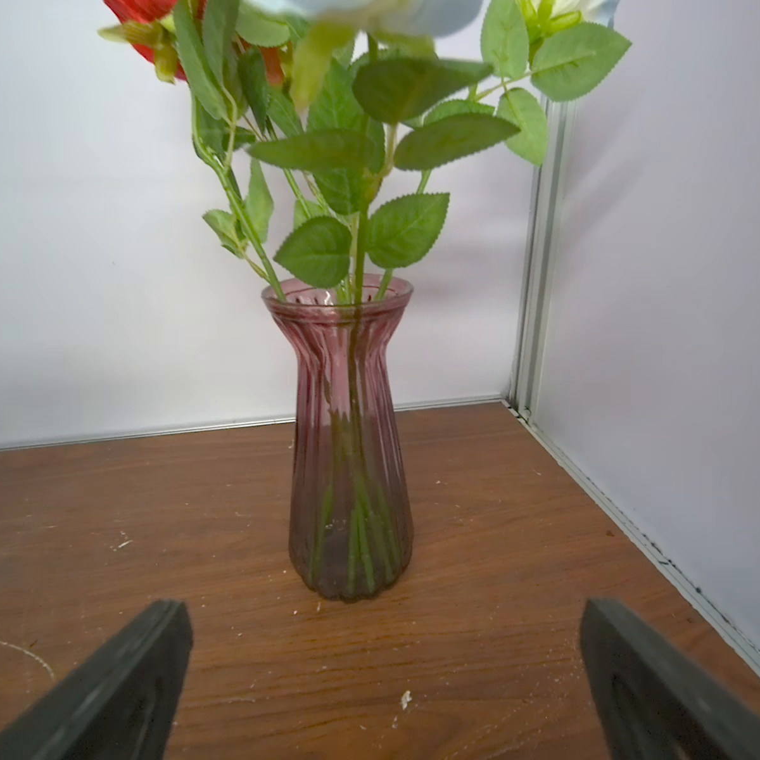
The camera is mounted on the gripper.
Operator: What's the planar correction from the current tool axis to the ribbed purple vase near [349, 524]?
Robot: 12 millimetres left, 133 millimetres down
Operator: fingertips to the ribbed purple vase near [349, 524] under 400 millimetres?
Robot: Yes
